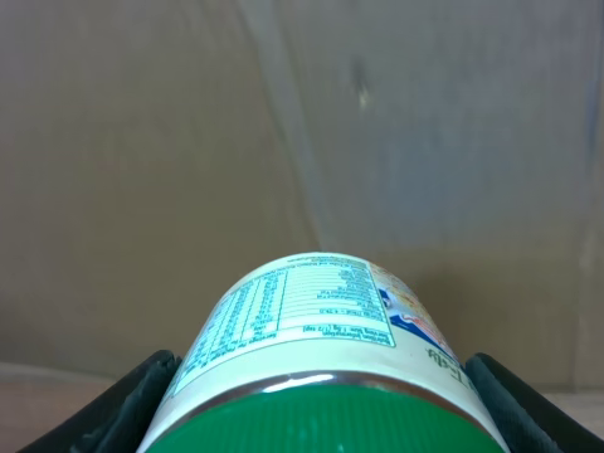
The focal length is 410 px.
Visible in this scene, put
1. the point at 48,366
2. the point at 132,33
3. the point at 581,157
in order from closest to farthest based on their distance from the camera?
the point at 581,157 < the point at 132,33 < the point at 48,366

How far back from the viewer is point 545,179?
0.193m

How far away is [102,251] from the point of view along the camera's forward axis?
0.313m

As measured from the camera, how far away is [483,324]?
10.03 inches

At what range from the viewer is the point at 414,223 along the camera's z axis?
228 mm

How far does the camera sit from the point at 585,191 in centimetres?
19.1

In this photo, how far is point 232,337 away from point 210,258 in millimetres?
215

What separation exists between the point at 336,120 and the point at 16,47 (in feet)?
0.585

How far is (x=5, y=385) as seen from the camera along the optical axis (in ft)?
1.514

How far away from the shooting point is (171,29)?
0.662 feet

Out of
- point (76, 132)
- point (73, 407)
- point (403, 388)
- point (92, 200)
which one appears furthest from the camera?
point (73, 407)

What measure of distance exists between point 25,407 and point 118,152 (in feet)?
1.052

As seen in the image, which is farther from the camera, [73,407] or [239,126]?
[73,407]

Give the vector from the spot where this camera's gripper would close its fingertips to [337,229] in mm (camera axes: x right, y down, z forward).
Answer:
(15, -33, 150)

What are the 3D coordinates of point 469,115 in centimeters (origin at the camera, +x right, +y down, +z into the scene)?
(7.9, -5.2, 18.6)

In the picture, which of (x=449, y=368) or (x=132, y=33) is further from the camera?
(x=132, y=33)

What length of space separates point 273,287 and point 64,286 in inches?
12.78

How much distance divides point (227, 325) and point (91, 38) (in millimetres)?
199

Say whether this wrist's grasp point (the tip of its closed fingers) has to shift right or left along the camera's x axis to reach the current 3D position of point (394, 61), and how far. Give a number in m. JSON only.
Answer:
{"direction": "right", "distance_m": 0.035}

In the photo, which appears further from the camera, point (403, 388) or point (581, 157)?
point (581, 157)

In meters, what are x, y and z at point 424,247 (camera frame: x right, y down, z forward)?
(0.072, 0.012, 0.235)

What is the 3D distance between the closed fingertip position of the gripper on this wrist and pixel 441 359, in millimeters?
30

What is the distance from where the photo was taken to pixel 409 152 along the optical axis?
205mm

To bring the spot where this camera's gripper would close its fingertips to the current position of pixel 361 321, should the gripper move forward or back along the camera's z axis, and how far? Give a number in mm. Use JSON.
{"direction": "back", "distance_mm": 20}

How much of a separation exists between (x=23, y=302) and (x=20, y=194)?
0.436 feet

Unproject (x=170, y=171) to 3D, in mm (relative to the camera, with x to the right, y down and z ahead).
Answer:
(-79, -33, 253)

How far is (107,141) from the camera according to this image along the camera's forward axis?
25.2cm
